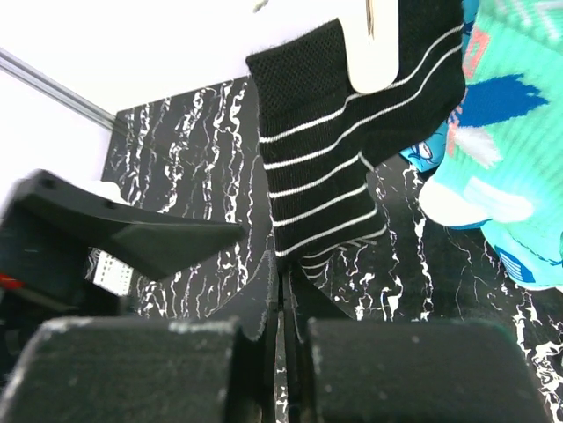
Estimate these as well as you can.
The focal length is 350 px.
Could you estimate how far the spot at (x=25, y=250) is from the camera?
~17.0 cm
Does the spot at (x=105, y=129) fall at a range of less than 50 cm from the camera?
no
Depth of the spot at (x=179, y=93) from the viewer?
~79.4 cm
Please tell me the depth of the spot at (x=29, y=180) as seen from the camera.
~18.1 cm
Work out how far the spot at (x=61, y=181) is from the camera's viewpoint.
~19.2 cm
